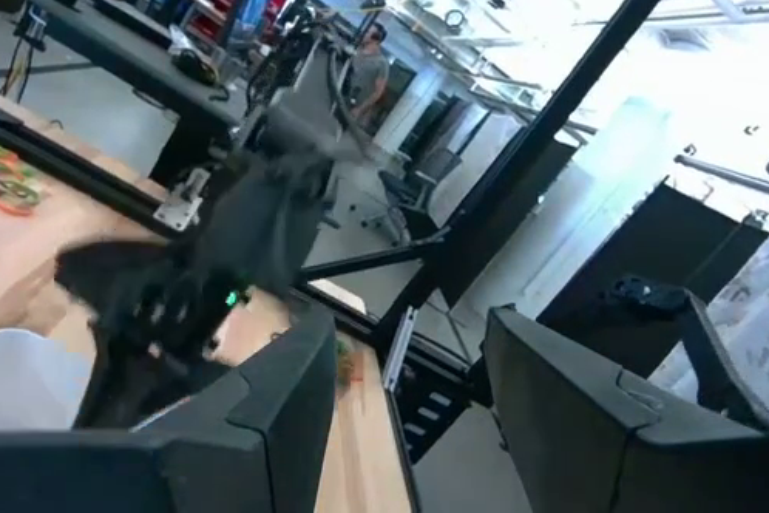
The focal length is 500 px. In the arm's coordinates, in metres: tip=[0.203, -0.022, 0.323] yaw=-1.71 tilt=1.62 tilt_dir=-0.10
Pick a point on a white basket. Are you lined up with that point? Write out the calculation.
White basket: at (11, 387)
Going straight down, the gripper lands: below the picture
Offset right in the picture ≈ -0.139 m
Offset up in the picture ≈ 0.234 m
Picture right, in the arm's axes = (cos(yaw), sin(yaw)) = (cos(-1.71), sin(-1.71)) = (-0.139, -0.990)
Picture up, in the arm's axes = (-sin(yaw), cos(yaw)) = (0.990, -0.139)
Move = offset right × picture right + offset up × picture up = -0.139 × (-0.139, -0.990) + 0.234 × (0.990, -0.139) = (0.251, 0.105) m
New position = tip + move = (0.203, -0.022) + (0.251, 0.105) = (0.454, 0.083) m
Length of the move = √(0.251² + 0.105²) = 0.272 m
Lined up (within 0.02 m)? 0.272 ≥ 0.02, so no
